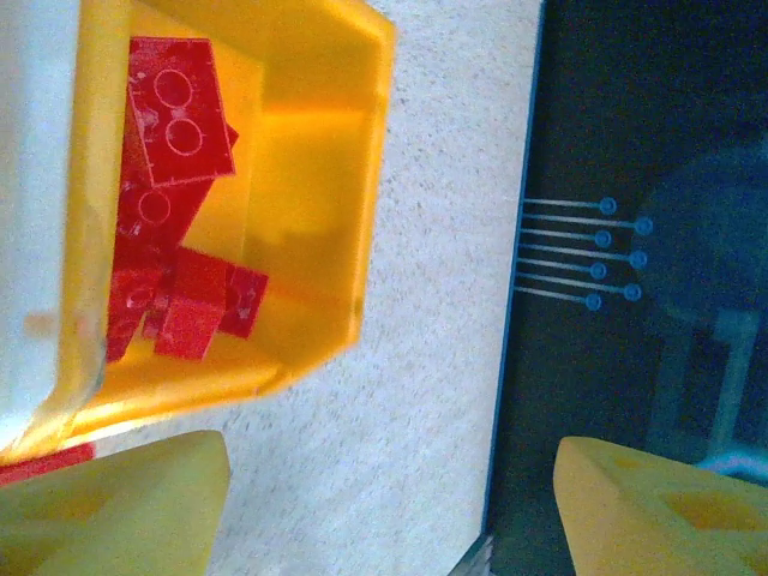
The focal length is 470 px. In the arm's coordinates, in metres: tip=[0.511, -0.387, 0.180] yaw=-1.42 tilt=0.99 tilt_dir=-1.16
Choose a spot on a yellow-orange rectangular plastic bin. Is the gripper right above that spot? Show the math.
Yellow-orange rectangular plastic bin: pixel (325, 180)
Where the gripper would land: (97, 334)
Gap right in the picture ≈ 0.097 m
Gap up in the picture ≈ 0.051 m
Picture right, in the arm's axes = (cos(yaw), sin(yaw)) = (cos(-1.42), sin(-1.42)) = (0.150, -0.989)
Picture up, in the arm's axes = (-sin(yaw), cos(yaw)) = (0.989, 0.150)
Move = gap right × picture right + gap up × picture up = 0.097 × (0.150, -0.989) + 0.051 × (0.989, 0.150) = (0.065, -0.088) m
Target = tip + move = (0.511, -0.387) + (0.065, -0.088) = (0.576, -0.475) m
Length of the move = √(0.065² + (-0.088)²) = 0.109 m
Lined up (within 0.02 m)? 0.109 ≥ 0.02, so no
